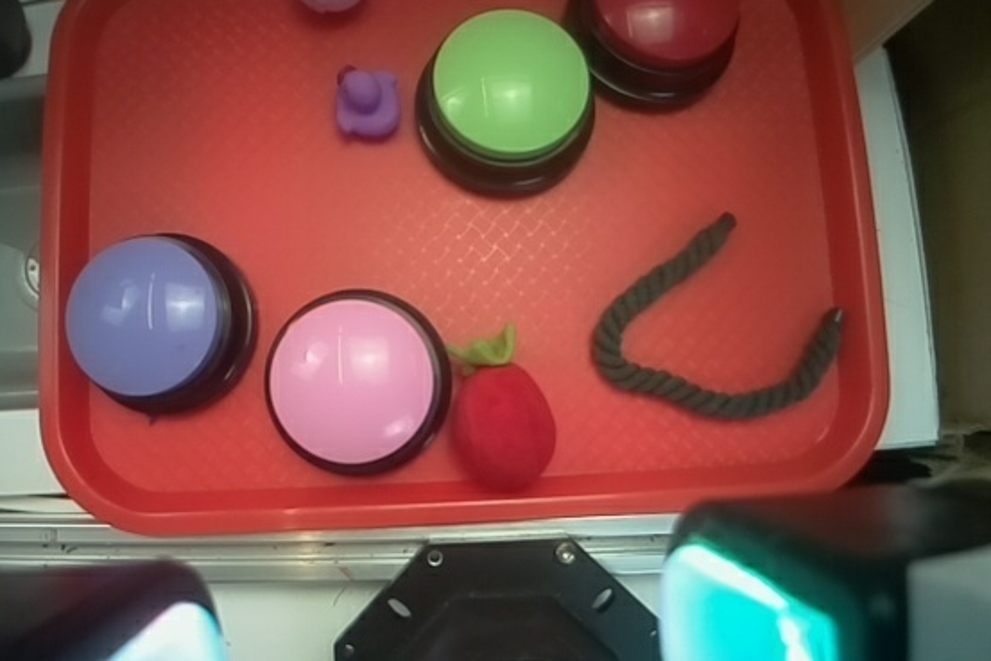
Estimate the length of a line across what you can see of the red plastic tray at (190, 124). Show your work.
Real size ≈ 41.1 cm
Edge pixels: (43, 240), (875, 240)
Apparent size = 875 − 43 = 832 px
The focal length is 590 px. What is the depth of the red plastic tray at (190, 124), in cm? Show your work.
Distance from the camera = focal length × real size / apparent size = 590 × 41.1 / 832 = 29.1 cm
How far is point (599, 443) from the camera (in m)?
0.289
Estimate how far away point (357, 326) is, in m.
0.260
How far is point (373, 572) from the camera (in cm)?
28.7
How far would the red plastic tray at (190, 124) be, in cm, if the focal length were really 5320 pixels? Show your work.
Distance from the camera = focal length × real size / apparent size = 5320 × 41.1 / 832 = 262.8 cm
